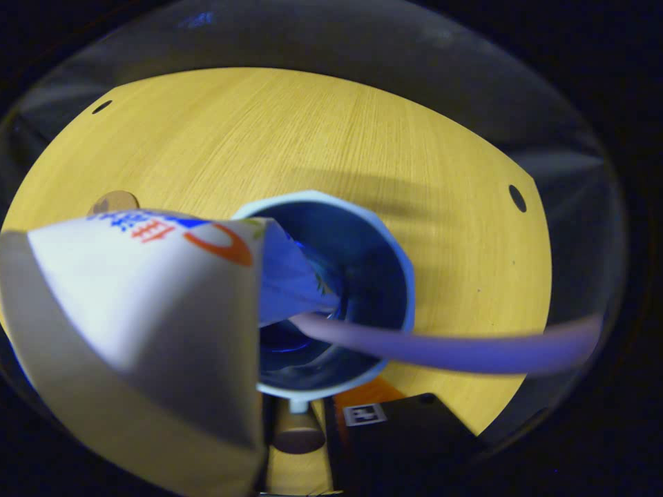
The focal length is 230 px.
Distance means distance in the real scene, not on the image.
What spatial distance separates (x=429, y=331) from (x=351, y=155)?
0.689 ft

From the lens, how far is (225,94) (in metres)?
0.21

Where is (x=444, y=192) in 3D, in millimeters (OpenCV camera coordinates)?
(135, -74, 229)

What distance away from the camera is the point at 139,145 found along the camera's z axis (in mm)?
162

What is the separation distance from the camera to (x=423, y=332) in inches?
6.97

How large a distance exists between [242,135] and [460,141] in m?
0.33

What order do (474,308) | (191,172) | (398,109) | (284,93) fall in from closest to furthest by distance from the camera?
1. (191,172)
2. (474,308)
3. (284,93)
4. (398,109)

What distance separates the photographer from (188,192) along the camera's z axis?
164 millimetres

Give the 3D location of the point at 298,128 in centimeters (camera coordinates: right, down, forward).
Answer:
(-3.0, -15.3, 21.1)

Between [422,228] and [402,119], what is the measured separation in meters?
0.20

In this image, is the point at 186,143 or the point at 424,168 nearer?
the point at 186,143

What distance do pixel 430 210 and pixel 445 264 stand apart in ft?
0.21

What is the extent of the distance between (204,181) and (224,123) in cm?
9.6

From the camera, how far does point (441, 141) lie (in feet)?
0.87

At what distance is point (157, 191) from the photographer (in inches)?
6.15

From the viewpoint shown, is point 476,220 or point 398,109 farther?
point 398,109

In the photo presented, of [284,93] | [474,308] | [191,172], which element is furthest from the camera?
[284,93]

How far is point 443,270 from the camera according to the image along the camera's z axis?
0.20 meters

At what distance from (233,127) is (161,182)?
0.10m

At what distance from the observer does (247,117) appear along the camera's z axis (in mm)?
203

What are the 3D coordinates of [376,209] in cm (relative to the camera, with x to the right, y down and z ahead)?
(4.3, -4.1, 19.9)

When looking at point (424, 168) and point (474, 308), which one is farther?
point (424, 168)

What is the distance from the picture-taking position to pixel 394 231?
0.20 metres
